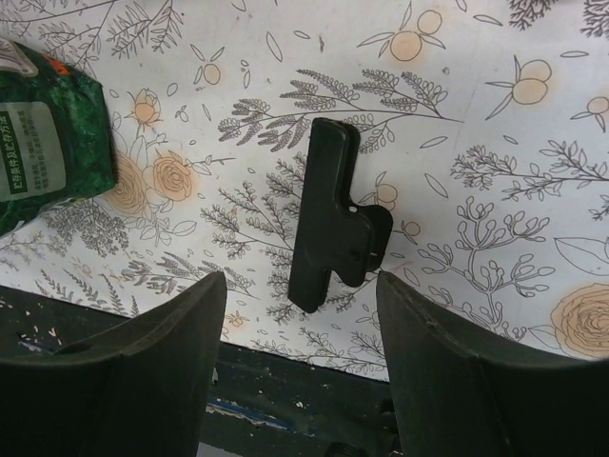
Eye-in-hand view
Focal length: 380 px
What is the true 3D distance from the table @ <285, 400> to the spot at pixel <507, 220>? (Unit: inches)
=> The direct distance between the table @ <285, 400> and the spot at pixel <507, 220> works out to 7.4 inches.
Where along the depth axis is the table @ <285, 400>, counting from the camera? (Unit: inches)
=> Seen from the camera, the table @ <285, 400> lies at a depth of 10.3 inches.
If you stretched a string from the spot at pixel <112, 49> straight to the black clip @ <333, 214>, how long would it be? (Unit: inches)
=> Measured point to point, the spot at pixel <112, 49> and the black clip @ <333, 214> are 5.6 inches apart.
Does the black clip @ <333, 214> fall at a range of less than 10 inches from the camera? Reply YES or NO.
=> YES
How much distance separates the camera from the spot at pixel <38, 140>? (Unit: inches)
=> The camera sees the spot at pixel <38, 140> at a depth of 7.0 inches.
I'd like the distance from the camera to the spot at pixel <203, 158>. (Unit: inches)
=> Looking through the camera, the spot at pixel <203, 158> is about 7.8 inches away.
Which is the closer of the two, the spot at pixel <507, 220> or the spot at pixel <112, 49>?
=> Of the spot at pixel <507, 220> and the spot at pixel <112, 49>, nearest the camera position is the spot at pixel <507, 220>.
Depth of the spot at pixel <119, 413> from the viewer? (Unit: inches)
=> The z-distance from the camera to the spot at pixel <119, 413> is 2.5 inches.
